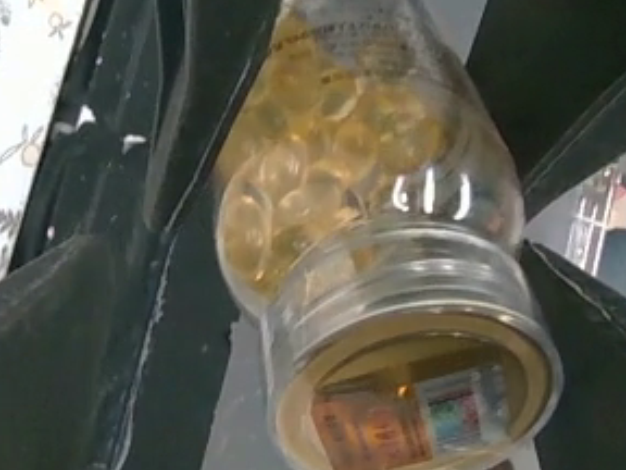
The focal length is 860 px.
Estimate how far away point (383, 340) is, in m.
0.10
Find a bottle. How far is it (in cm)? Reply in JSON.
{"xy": [368, 192], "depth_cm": 12.2}
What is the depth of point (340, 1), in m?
0.15
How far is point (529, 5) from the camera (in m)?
0.16
